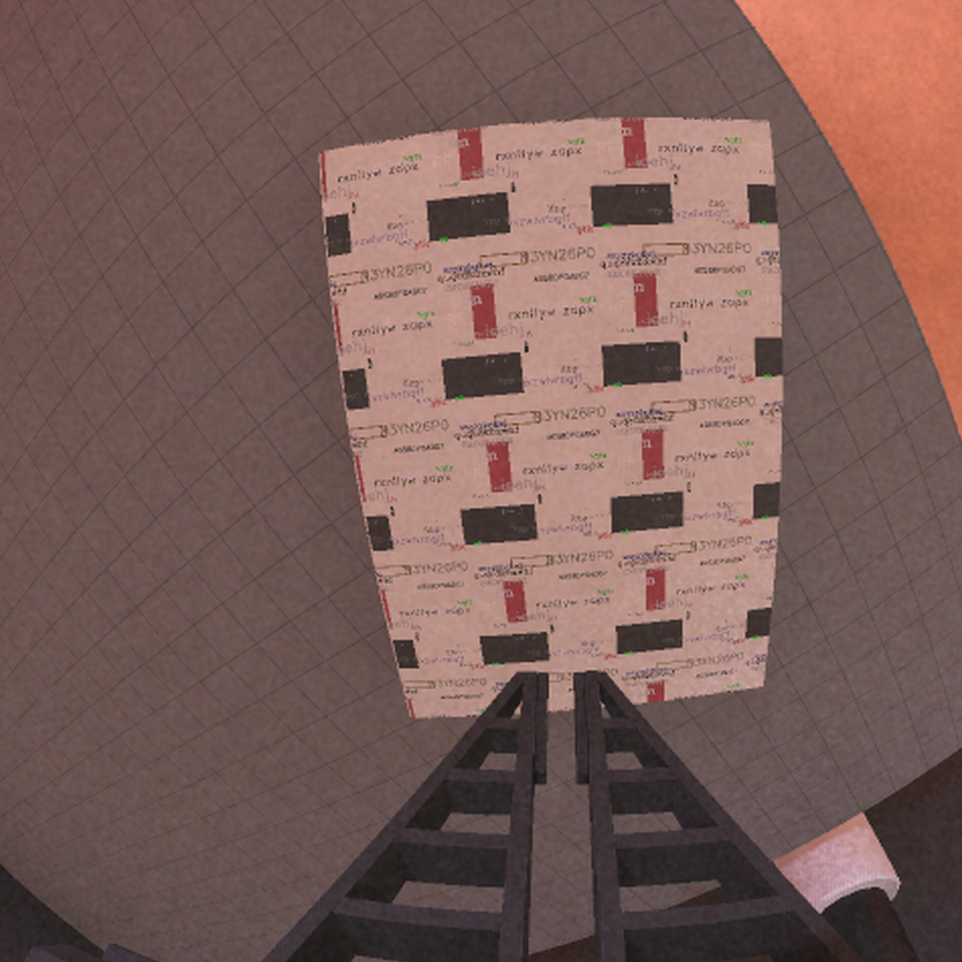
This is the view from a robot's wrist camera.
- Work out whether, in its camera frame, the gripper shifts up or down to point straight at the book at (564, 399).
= up
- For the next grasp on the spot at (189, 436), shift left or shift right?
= left
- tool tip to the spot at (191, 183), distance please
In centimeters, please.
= 25.0
